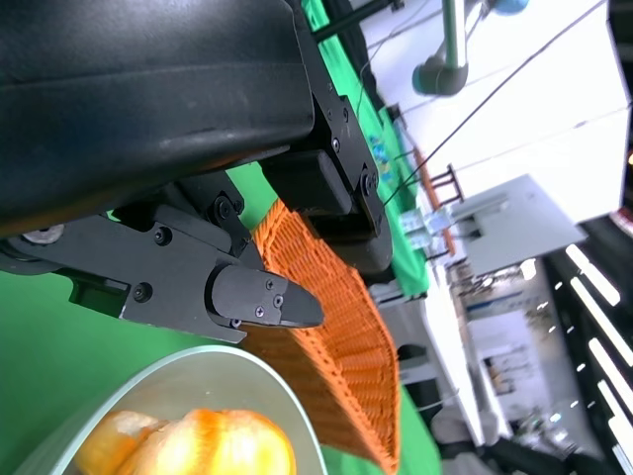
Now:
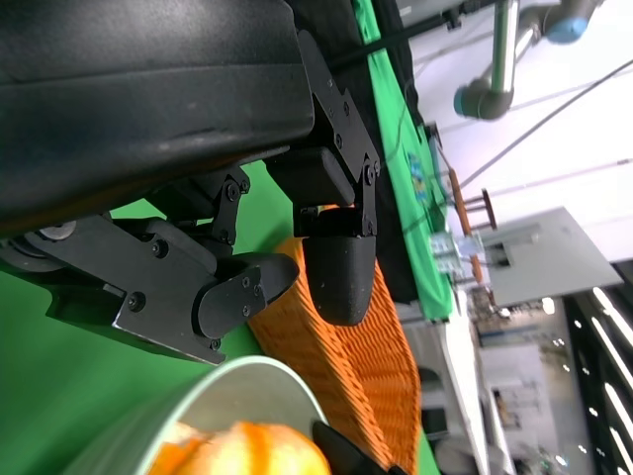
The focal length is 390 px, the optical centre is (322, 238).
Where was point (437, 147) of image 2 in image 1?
[401, 129]
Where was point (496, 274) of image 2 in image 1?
[470, 245]
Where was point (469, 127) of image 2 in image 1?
[429, 105]
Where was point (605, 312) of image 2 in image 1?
[581, 272]
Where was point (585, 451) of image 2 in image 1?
[575, 406]
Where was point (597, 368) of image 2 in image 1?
[580, 326]
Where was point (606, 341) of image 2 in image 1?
[585, 300]
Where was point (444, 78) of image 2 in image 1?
[399, 59]
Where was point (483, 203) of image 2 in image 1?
[449, 178]
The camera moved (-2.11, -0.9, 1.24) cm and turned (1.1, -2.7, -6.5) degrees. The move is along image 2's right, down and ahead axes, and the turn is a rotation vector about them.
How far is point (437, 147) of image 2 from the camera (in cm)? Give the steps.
Match in image 1: (401, 129)
Lens distortion: small
With the camera's turn undone = (401, 129) rotated by (-1.1, 2.7, 6.5) degrees = (431, 147)
Parallax in x = 431 - 437 = -6 px, too small to triangulate
Depth by eye ≈ 156.7 cm
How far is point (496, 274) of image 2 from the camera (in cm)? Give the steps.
Match in image 1: (470, 245)
Lens distortion: small
With the camera's turn undone = (470, 245) rotated by (-1.1, 2.7, 6.5) degrees = (489, 271)
Parallax in x = 489 - 496 = -7 px, too small to triangulate
Depth by eye ≈ 133.4 cm
